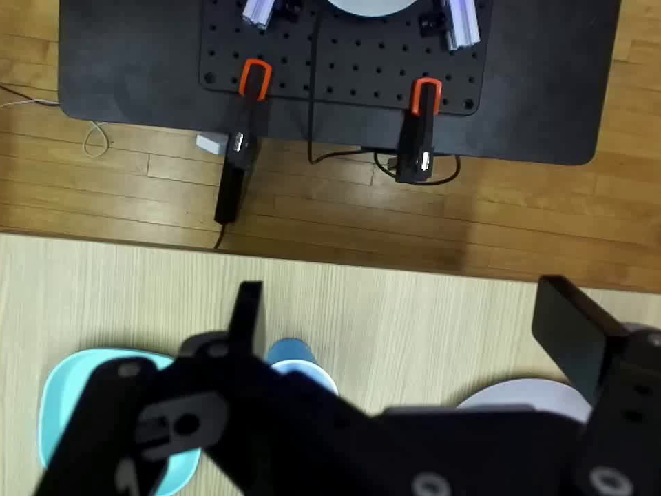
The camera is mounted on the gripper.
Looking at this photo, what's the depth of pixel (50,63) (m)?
1.200 m

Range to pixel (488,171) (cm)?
136.1 cm

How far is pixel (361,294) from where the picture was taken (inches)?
24.2 in

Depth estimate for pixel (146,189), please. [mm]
1273 mm

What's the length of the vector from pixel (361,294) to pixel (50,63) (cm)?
106.5 cm

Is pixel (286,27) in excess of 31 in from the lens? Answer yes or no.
No

